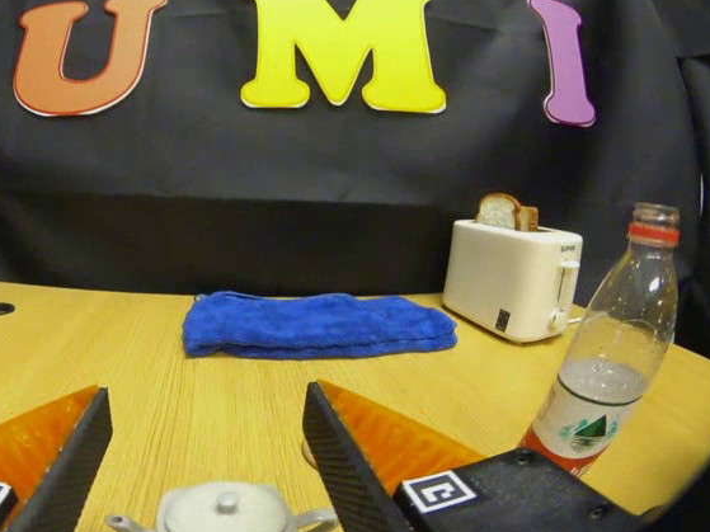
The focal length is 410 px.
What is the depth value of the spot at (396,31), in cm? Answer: 57.9
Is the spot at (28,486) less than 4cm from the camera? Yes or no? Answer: no
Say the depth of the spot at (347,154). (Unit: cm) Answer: 61.8
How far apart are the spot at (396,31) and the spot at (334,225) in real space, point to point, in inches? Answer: 15.3
